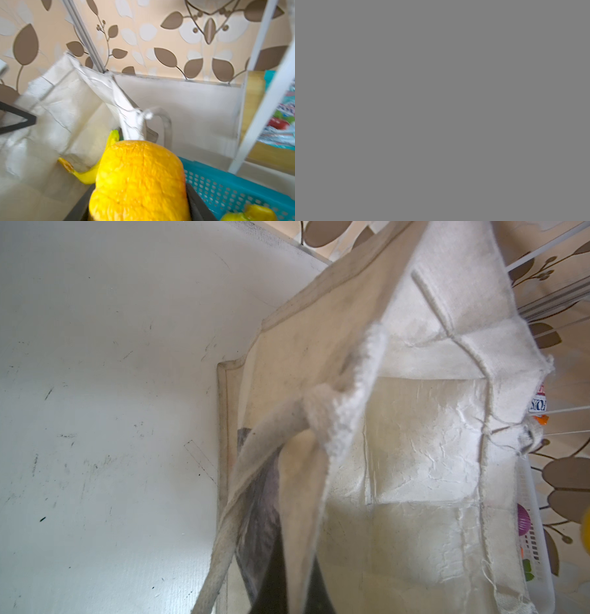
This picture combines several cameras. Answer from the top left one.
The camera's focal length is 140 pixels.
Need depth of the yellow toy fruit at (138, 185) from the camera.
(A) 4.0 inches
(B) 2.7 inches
(B) 2.7 inches
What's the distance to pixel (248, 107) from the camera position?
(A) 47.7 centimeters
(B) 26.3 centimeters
(B) 26.3 centimeters
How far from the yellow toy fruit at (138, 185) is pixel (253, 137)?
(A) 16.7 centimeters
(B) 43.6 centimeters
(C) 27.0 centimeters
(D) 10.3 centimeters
(A) 16.7 centimeters
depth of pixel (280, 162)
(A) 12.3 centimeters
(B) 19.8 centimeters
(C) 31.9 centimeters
(B) 19.8 centimeters
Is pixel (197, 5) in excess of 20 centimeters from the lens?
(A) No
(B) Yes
(B) Yes
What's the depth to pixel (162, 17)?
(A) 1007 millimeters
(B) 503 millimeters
(B) 503 millimeters
